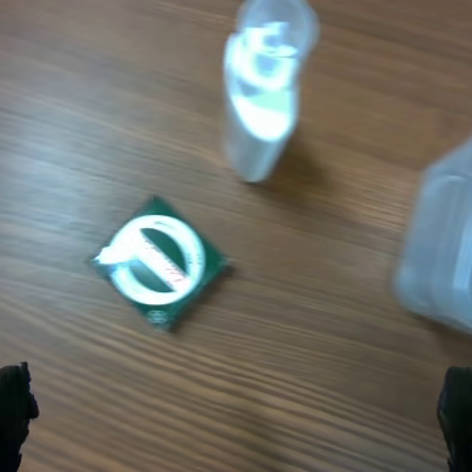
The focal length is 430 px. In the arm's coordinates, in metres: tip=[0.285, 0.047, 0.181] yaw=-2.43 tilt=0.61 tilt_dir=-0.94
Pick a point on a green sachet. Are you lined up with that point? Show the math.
Green sachet: at (160, 262)
Where the gripper would land if lowered vertically: (221, 329)
Offset right in the image: about -0.039 m
Offset up in the image: about 0.043 m
Image right, in the arm's axes = (cos(yaw), sin(yaw)) = (cos(-2.43), sin(-2.43)) = (-0.757, -0.653)
Image up, in the arm's axes = (-sin(yaw), cos(yaw)) = (0.653, -0.757)
Move = offset right * image right + offset up * image up = -0.039 * (-0.757, -0.653) + 0.043 * (0.653, -0.757) = (0.058, -0.007) m
Goal = tip + move = (0.285, 0.047) + (0.058, -0.007) = (0.343, 0.040) m
Length of the move = sqrt(0.058^2 + (-0.007)^2) = 0.058 m
Lined up (within 0.02 m)? 0.058 >= 0.02, so no
